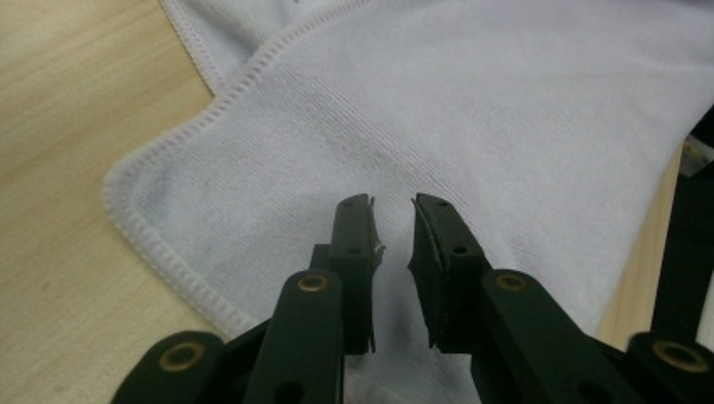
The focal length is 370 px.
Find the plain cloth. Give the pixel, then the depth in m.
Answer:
[506, 101], 0.163 m

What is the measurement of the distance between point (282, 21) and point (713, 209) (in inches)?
12.17

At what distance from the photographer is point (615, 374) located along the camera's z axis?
4.9 cm

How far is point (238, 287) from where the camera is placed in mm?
96

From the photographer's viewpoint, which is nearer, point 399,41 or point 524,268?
point 524,268

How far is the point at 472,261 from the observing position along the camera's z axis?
2.82 inches

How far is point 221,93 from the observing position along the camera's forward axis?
0.128m

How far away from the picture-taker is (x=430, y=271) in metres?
0.079

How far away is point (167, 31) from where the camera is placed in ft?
0.449

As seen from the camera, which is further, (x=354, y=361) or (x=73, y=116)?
(x=73, y=116)

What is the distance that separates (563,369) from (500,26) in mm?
182

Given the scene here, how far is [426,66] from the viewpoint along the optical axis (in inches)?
6.11

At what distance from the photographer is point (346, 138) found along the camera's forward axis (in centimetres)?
11.4

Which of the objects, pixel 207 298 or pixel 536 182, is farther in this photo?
pixel 536 182

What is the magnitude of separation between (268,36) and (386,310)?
4.30 inches

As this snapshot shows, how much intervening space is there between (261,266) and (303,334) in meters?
0.043

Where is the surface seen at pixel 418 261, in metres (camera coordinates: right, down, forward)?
(0.015, 0.015, 0.089)

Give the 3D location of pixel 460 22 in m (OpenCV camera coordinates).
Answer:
(0.051, -0.086, 0.175)
